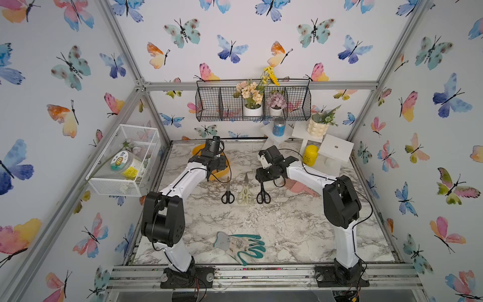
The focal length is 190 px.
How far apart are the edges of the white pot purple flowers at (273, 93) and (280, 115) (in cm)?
11.2
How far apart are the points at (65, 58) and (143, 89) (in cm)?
35.6
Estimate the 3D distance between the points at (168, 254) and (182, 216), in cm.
14.5
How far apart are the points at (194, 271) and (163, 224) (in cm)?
31.6
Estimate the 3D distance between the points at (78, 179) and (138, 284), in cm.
46.8
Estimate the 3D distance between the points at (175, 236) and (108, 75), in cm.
72.5
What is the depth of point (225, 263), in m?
0.80
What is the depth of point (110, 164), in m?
0.66
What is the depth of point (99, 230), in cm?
71.8
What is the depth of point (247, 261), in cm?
79.3
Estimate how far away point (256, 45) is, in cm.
84.7
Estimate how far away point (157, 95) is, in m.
1.02
